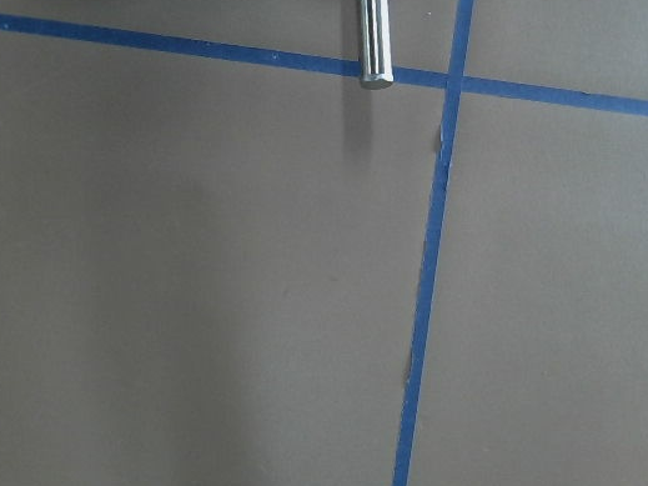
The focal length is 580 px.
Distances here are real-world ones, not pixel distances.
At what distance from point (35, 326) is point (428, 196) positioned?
0.885 ft

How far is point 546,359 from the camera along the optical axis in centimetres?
39.6

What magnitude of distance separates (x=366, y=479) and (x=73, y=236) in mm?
252

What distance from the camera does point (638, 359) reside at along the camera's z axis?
40.0cm

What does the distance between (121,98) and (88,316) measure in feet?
0.468

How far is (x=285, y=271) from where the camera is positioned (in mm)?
381

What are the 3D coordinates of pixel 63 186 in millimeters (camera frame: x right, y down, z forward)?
(-167, -36, 367)

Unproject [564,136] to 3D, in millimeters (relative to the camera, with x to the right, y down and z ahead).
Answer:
(160, -71, 381)

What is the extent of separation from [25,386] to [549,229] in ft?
1.183

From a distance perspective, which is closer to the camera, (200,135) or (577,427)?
(200,135)

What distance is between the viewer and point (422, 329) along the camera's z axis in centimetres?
38.9

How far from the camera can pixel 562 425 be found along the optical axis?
0.401 m

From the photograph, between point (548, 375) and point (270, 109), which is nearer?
point (270, 109)

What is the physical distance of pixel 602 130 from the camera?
382 millimetres

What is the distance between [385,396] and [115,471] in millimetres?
186

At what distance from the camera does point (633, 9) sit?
375mm

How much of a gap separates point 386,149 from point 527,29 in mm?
121

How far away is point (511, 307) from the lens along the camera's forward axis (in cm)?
39.1

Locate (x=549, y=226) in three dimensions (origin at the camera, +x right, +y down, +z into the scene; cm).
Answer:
(15.1, -1.1, 38.7)

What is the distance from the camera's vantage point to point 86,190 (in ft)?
1.209
